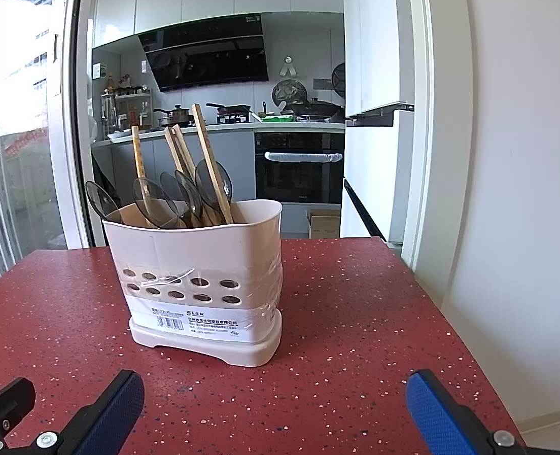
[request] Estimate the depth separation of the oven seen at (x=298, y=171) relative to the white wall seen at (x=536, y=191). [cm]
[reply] Estimated 150.2 centimetres.
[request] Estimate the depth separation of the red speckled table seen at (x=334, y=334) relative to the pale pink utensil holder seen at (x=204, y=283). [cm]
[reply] Estimated 6.2 centimetres.
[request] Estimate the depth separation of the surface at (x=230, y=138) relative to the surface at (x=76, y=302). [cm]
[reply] Estimated 147.2 centimetres.
